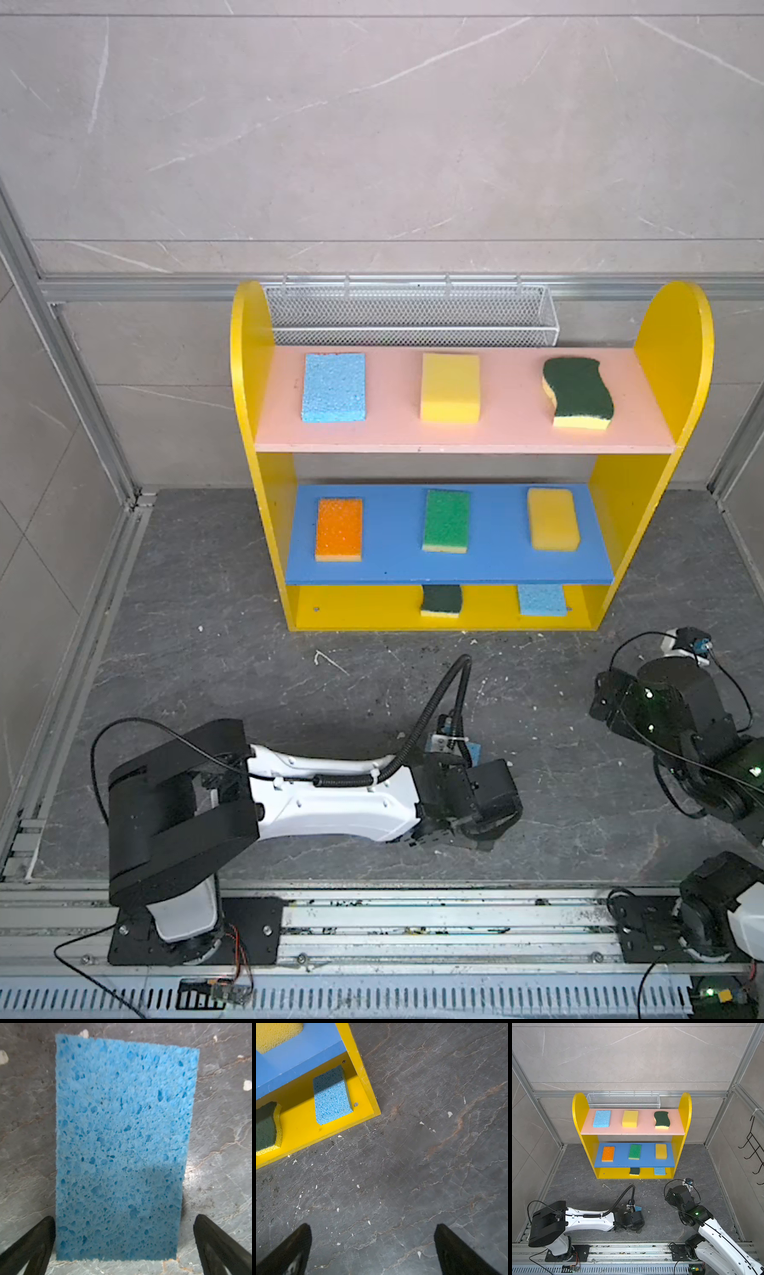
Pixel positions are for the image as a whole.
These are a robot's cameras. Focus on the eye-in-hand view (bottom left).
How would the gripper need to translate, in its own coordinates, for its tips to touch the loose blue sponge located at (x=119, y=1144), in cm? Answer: left 0.3 cm, up 5.2 cm and forward 1.0 cm
